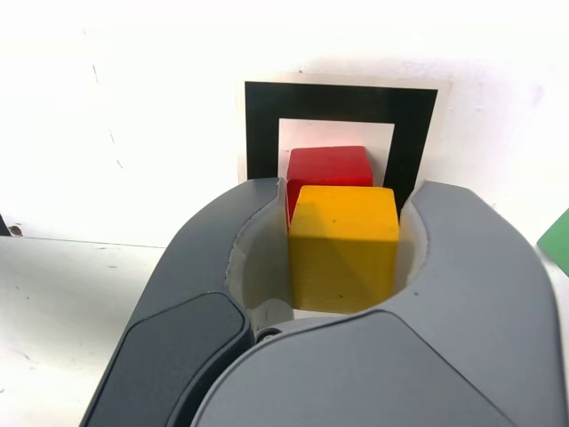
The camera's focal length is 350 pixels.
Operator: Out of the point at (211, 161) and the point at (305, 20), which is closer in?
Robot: Of the two, the point at (211, 161) and the point at (305, 20), the one nearest the camera is the point at (305, 20).
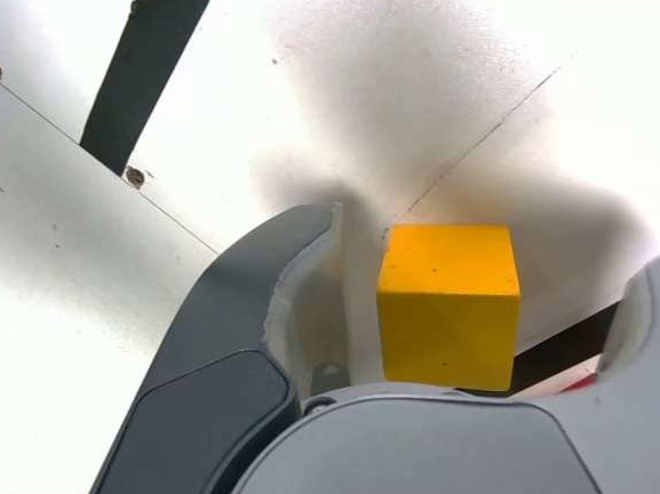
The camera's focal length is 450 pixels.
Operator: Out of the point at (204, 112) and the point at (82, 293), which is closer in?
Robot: Of the two, the point at (204, 112) and the point at (82, 293), the one nearest the camera is the point at (204, 112).
